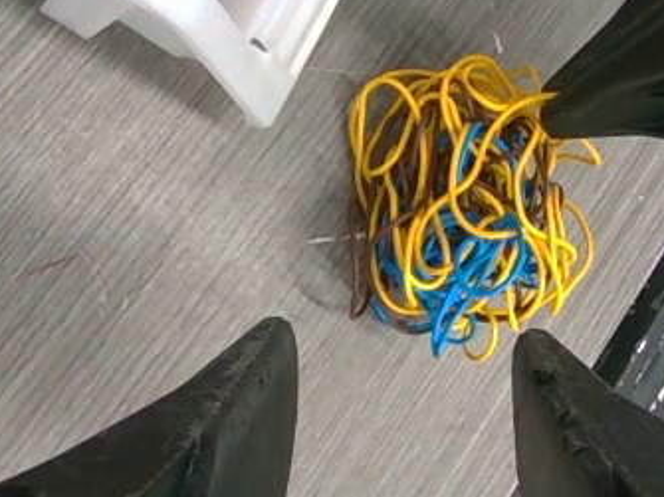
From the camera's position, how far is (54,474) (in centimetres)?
8.3

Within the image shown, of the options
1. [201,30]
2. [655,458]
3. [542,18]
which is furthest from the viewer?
[542,18]

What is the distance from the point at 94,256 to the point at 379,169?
89 millimetres

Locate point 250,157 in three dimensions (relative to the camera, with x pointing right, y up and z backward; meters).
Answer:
(-0.024, 0.028, -0.267)

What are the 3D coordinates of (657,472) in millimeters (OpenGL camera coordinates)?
(30, -21, -78)

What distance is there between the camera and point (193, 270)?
0.864 feet

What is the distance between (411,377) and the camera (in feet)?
0.977

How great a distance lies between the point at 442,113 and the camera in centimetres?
25.4

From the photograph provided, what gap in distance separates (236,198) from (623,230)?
158 mm

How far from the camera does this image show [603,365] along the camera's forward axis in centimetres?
33.7

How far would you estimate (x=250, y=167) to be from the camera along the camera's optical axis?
0.876ft

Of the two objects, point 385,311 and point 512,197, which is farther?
point 385,311

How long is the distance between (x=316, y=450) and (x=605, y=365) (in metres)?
0.128

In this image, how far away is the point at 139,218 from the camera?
0.255 metres

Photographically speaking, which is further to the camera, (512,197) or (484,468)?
(484,468)

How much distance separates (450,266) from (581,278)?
0.097 m

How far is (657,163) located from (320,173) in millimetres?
146

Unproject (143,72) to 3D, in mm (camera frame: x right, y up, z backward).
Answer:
(-53, 51, -251)

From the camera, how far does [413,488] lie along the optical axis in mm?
303

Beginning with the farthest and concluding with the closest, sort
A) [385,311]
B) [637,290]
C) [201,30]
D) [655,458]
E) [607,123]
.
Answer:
[637,290] > [385,311] > [607,123] > [201,30] > [655,458]

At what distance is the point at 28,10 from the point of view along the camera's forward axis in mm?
238

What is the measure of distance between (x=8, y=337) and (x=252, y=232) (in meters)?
0.075

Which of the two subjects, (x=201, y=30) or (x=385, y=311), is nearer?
(x=201, y=30)
